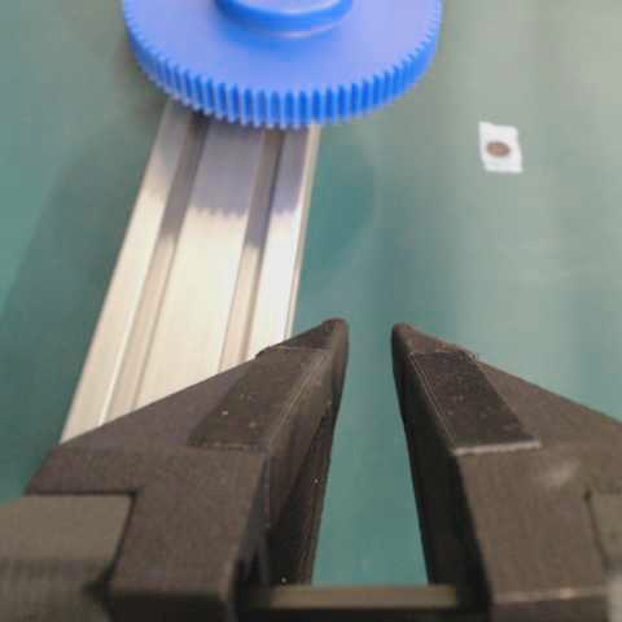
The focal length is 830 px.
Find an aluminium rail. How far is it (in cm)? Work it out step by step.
Position in the image: (209, 259)
Opposite edges: (118, 261), (295, 316)
Apparent size = √((295 - 118)² + (316 - 261)²) = 185 px
Real size ≈ 6.8 cm
Distance = focal length · real size / apparent size = 830 · 6.8 / 185 = 30.5 cm
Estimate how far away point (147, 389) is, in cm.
27.2
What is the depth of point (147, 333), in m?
0.286
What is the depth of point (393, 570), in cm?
25.0
